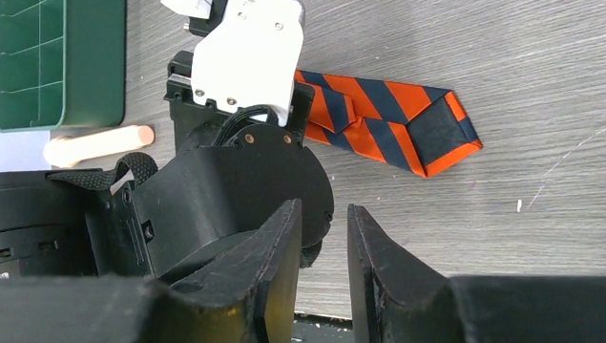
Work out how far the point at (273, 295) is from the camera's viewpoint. ~89 millimetres.
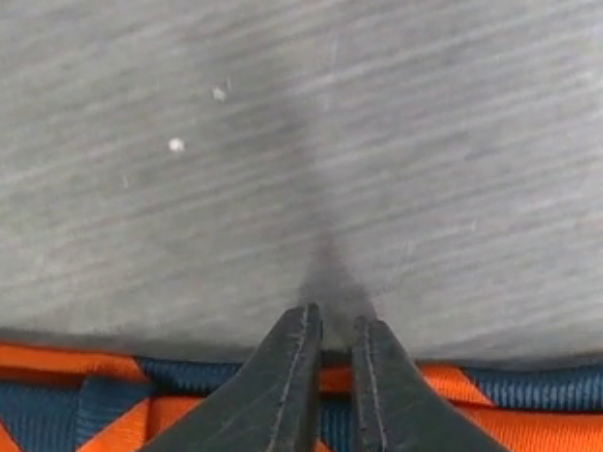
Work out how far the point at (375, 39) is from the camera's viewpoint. ~137 millimetres.
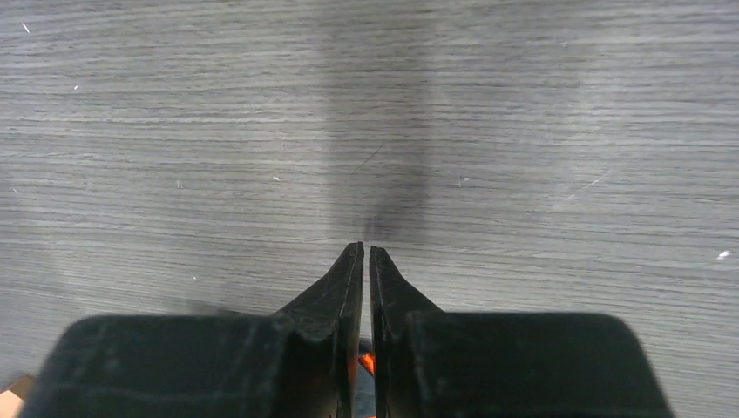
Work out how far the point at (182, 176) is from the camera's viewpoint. ~161 millimetres.
